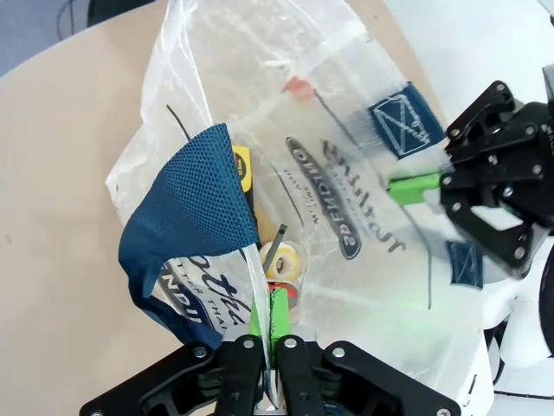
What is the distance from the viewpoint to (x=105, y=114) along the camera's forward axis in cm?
32.7

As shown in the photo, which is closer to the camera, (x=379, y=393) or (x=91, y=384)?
(x=379, y=393)

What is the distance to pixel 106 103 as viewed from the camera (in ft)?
1.071

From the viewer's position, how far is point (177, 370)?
0.089m

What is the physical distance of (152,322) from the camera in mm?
357

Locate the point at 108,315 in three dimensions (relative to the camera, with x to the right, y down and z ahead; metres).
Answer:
(-0.214, 0.112, 0.332)

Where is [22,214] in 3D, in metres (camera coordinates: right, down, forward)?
(-0.313, -0.012, 0.284)

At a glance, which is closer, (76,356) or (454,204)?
(454,204)

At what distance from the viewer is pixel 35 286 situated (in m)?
0.289

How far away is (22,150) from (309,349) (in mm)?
398

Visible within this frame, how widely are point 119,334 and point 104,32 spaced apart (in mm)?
397

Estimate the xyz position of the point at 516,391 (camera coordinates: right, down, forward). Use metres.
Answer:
(1.990, 1.422, 1.858)

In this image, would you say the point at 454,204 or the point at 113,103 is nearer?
the point at 454,204

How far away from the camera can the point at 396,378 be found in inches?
3.33

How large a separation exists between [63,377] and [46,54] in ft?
1.383

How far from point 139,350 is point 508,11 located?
3.207 feet

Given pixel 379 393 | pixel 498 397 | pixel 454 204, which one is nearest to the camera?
pixel 379 393

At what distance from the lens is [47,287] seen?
297 mm

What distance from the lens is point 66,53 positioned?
0.975 ft

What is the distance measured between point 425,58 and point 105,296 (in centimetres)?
87.7

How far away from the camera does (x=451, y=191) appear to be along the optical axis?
193 mm

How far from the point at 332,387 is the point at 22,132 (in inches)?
16.66

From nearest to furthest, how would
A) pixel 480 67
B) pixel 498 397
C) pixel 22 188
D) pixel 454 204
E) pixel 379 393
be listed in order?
pixel 379 393 < pixel 454 204 < pixel 22 188 < pixel 480 67 < pixel 498 397
